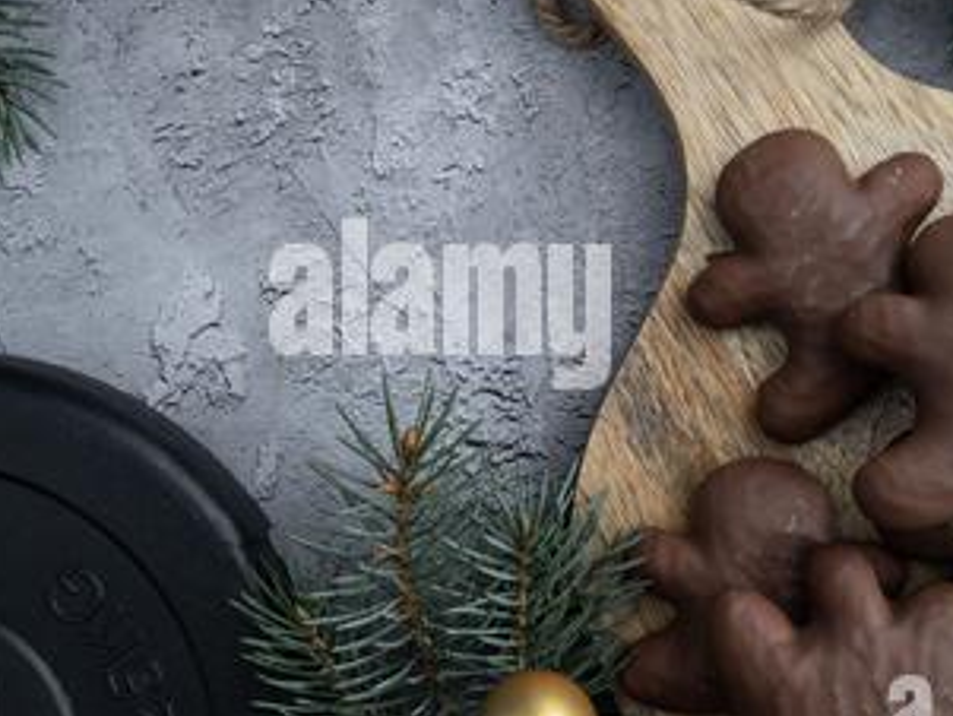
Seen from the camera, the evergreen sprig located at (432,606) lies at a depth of 0.628 m.
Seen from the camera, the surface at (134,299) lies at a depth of 0.674 m.
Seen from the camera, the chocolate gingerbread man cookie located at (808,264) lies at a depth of 0.616 m.
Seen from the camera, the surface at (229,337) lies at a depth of 0.671 m.
